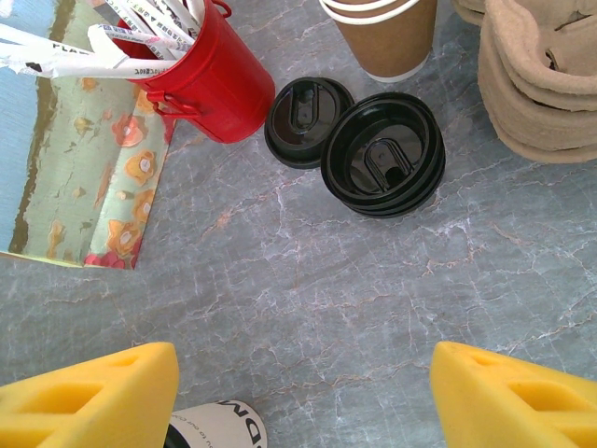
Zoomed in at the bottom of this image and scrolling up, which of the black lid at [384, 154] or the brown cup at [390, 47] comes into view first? the black lid
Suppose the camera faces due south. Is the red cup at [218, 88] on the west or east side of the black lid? east
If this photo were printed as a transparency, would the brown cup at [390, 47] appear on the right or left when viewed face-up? right
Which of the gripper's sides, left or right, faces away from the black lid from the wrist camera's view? left
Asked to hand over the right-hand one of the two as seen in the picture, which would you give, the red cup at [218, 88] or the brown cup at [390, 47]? the brown cup
